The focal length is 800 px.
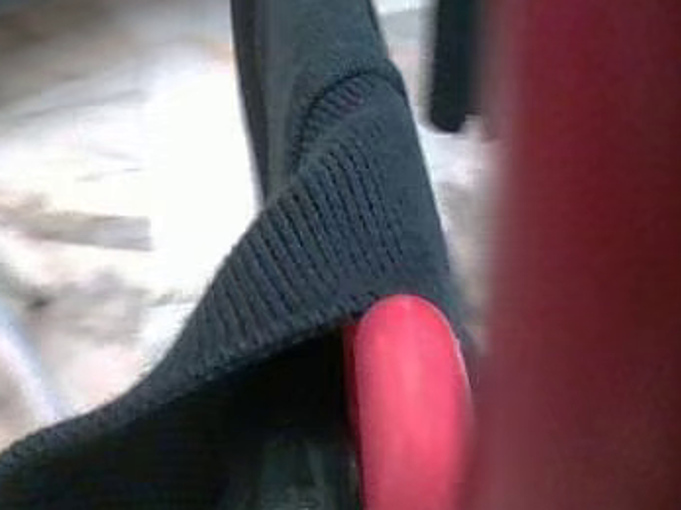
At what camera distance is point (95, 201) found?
3.738 ft

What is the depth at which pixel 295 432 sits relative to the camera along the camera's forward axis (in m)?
0.073

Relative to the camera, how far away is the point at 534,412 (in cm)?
7.6

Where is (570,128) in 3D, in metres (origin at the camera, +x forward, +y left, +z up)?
(0.076, -0.021, 0.012)

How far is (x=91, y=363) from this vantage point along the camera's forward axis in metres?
0.955

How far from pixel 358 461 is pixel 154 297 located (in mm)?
974

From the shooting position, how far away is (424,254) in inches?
3.41

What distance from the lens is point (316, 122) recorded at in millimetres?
111

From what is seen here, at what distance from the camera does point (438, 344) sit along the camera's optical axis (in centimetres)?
8.0

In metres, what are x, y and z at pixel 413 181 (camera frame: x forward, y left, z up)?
(0.097, -0.009, 0.009)

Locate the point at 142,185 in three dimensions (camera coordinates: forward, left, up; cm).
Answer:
(115.3, 28.7, 9.9)

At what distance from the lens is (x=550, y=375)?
2.98 inches

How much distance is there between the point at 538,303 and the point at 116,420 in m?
0.041

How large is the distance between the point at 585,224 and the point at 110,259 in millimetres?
1043

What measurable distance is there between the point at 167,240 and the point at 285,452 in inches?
40.80

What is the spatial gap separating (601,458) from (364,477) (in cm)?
2.2

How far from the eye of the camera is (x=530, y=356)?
0.253ft

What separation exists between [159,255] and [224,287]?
101.3cm
